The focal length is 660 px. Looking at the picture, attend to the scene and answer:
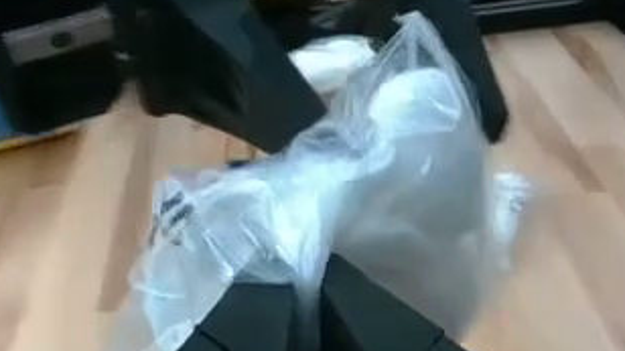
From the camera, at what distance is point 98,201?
44.7cm

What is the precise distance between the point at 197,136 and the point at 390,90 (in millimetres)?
385

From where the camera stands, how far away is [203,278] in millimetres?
106

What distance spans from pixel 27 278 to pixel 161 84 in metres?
0.26

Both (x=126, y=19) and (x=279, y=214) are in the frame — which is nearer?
(x=279, y=214)

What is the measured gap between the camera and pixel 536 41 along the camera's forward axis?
575 mm

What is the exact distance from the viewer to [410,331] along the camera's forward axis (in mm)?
78

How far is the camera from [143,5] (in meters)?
0.17

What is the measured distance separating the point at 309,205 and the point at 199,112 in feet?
0.30

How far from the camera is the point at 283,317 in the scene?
0.265 ft

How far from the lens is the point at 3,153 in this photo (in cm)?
50.1

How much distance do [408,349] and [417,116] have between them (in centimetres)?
6.1

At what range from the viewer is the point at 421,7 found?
177 mm

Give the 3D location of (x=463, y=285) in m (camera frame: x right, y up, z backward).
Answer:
(0.029, -0.022, -0.134)

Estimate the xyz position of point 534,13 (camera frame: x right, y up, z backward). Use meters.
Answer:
(0.189, 0.140, -0.586)

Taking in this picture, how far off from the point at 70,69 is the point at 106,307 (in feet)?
0.71

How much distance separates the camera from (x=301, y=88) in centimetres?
15.5

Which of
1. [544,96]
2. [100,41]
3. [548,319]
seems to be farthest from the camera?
[544,96]

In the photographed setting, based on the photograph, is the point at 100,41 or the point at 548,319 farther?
the point at 548,319

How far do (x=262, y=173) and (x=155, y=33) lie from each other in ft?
0.24

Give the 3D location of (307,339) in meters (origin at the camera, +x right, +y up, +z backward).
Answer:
(-0.001, -0.024, -0.097)

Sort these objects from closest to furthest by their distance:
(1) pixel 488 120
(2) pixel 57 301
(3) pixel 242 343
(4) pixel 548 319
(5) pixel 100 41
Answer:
(3) pixel 242 343 < (1) pixel 488 120 < (5) pixel 100 41 < (4) pixel 548 319 < (2) pixel 57 301

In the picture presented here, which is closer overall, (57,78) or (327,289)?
(327,289)
